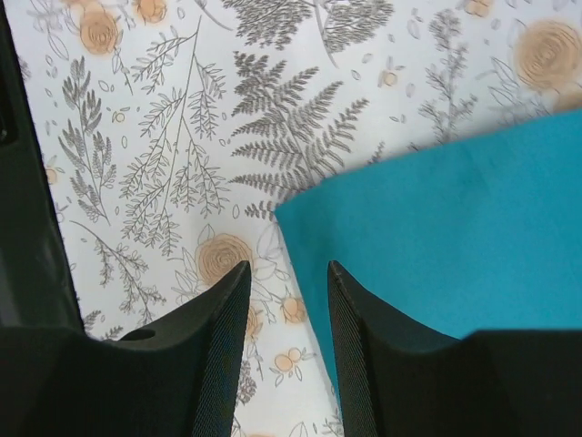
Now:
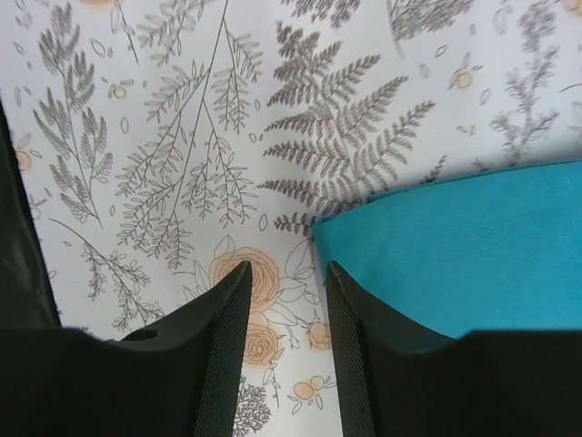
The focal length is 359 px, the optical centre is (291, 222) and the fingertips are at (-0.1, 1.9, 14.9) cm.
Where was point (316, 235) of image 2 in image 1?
[280, 219]
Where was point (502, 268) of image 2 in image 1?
[439, 231]
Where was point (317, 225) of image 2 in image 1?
[280, 210]
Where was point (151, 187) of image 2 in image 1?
[146, 189]
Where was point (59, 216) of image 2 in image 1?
[77, 218]
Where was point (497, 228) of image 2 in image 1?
[431, 198]
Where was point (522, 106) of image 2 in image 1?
[443, 95]
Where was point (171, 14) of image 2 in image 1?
[155, 55]
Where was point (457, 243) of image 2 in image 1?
[396, 213]
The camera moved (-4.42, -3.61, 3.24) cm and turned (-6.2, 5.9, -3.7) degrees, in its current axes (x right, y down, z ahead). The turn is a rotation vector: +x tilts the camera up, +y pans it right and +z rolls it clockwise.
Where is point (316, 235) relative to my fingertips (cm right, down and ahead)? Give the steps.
Same point in image 1: (280, 219)
Lens distortion: small
With the camera's turn undone = (280, 219) rotated by (6.2, -5.9, 3.7) degrees = (244, 178)
Disparity in x = 244 - 316 = -72 px
Pixels from centre = 244 - 291 = -47 px
Depth = (focal length × move right - pixels from centre × move ahead) / disparity = (359 × (-4.42) - (-47) × 3.24) / (-72) = (-1586.78 - (-152.28)) / (-72) = -1434.5 / (-72) = 19.9 cm
Right of the camera = (x - centre x) × depth / focal length = (316 - 291) × 19.9 / 359 = 1.4 cm
Down from the camera = (y - centre y) × depth / focal length = (235 - 222) × 19.9 / 359 = 0.7 cm
From the fingertips = (right, down, depth) - fingertips = (1.4, 0.7, 19.9) - (-0.1, 1.9, 14.9) = (1.5, -1.2, 5.0) cm
Would the fingertips close on that exact spot? no
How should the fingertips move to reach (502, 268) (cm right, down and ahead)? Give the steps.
Same point in image 1: (439, 231)
Lens distortion: small
With the camera's turn undone = (439, 231) rotated by (6.2, -5.9, 3.7) degrees = (398, 201)
Disparity in x = 398 - 502 = -104 px
Pixels from centre = 398 - 291 = 107 px
Depth = (focal length × move right - pixels from centre × move ahead) / disparity = (359 × (-4.42) - 107 × 3.24) / (-104) = (-1586.78 - 346.68) / (-104) = -1933.46 / (-104) = 18.6 cm
Right of the camera = (x - centre x) × depth / focal length = (502 - 291) × 18.6 / 359 = 10.9 cm
Down from the camera = (y - centre y) × depth / focal length = (268 - 222) × 18.6 / 359 = 2.4 cm
From the fingertips = (right, down, depth) - fingertips = (10.9, 2.4, 18.6) - (-0.1, 1.9, 14.9) = (11.0, 0.5, 3.7) cm
Would the fingertips close on that exact spot? no
